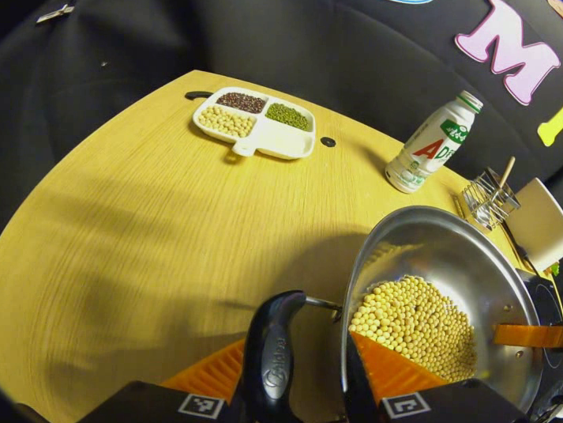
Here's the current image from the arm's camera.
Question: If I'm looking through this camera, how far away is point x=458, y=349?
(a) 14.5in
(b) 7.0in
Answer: b

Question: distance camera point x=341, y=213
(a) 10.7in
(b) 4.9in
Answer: a

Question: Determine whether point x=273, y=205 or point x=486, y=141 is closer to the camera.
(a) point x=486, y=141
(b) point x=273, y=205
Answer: b

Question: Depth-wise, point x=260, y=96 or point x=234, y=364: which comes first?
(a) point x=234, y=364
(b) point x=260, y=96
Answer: a

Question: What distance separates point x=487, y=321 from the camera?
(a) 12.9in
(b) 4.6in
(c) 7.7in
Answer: c

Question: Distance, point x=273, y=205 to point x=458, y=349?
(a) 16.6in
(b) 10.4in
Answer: b

